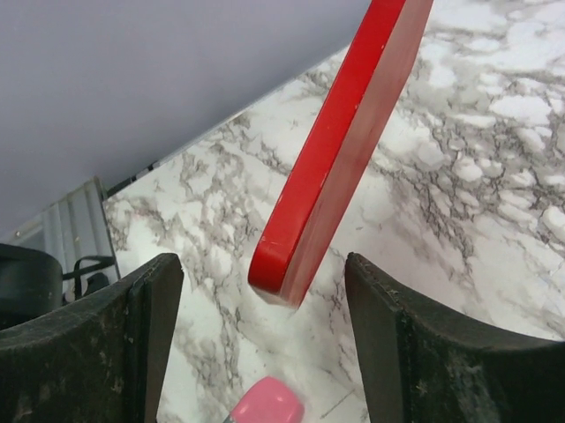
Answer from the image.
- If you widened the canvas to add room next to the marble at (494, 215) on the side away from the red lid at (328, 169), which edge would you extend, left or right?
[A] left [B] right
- B
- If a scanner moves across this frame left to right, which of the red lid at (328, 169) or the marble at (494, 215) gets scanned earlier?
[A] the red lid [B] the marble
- A
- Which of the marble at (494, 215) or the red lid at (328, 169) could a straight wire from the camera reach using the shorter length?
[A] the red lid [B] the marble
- A
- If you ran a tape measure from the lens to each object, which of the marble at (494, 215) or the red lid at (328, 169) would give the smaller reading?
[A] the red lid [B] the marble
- A
